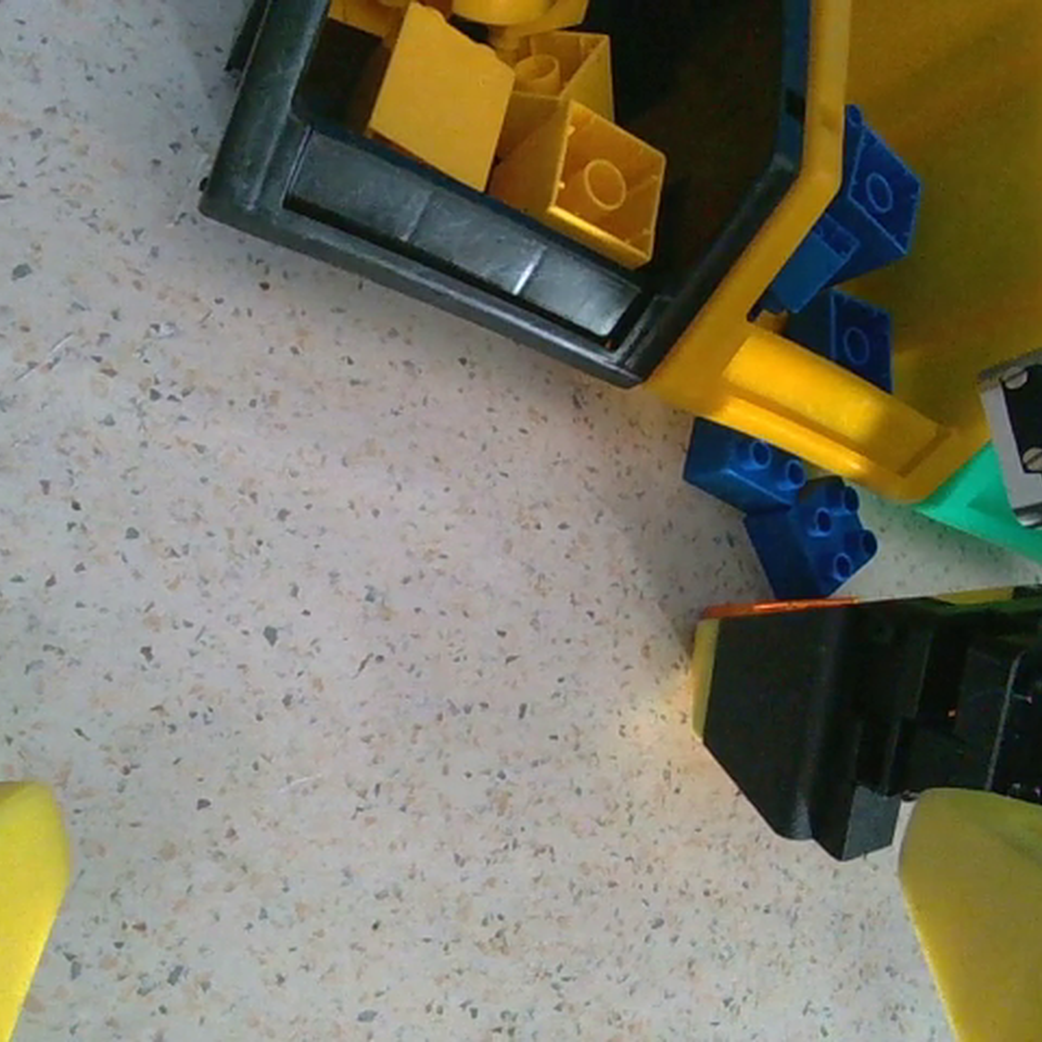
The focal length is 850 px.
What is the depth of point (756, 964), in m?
0.260
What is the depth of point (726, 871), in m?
0.259
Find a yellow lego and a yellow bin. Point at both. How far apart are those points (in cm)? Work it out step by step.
Yellow lego: pixel (582, 174), depth ≈ 20.9 cm
Yellow bin: pixel (962, 81), depth ≈ 29.7 cm
Offset in the image plane ≈ 16.3 cm
Depth offset = 29.7 - 20.9 = 8.8 cm
Total distance = √(offset in the image plane² + depth offset²) = √(16.3² + 8.8²) = 18.5 cm
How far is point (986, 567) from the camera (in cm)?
35.2
